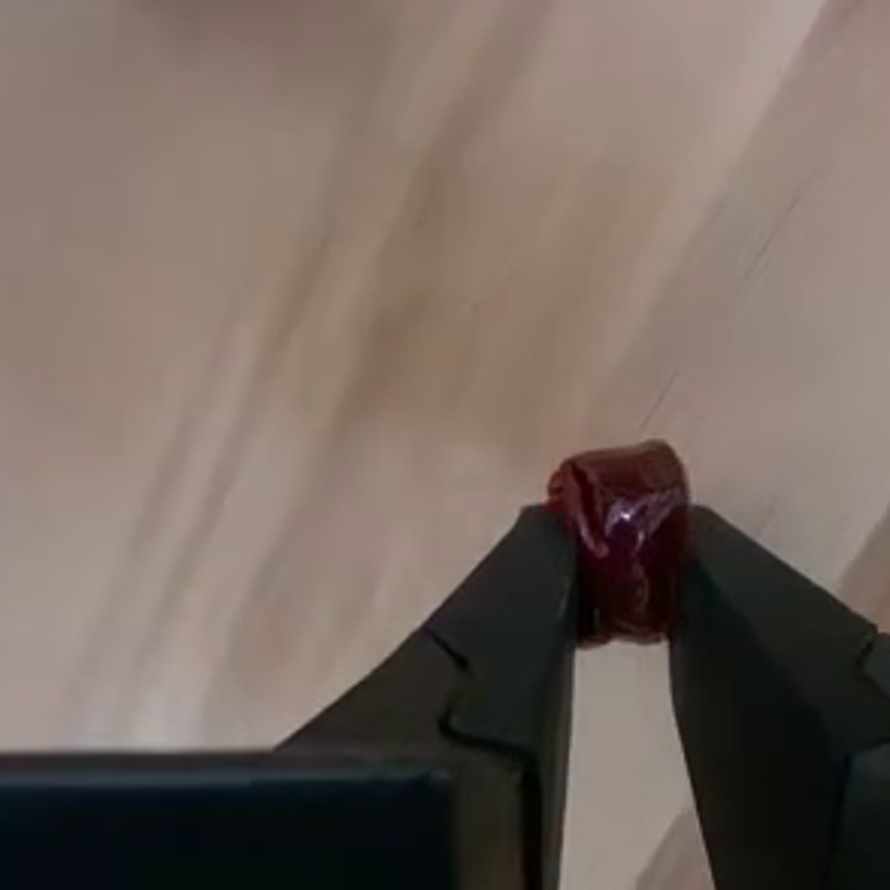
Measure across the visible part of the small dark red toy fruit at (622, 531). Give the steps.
Physical span ≈ 2.0 cm
Edges: (611, 451), (638, 639)
Span in the image = √((638 - 611)² + (639 - 451)²) = 190 px
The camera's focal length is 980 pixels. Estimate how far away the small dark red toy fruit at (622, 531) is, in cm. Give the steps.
Distance from the camera = focal length · physical span / span in the image = 980 · 2.0 / 190 = 10.3 cm
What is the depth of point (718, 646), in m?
0.08
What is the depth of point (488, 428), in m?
0.12
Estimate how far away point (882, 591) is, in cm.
13.5
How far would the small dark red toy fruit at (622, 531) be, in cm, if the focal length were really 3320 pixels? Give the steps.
Distance from the camera = focal length · physical span / span in the image = 3320 · 2.0 / 190 = 34.9 cm
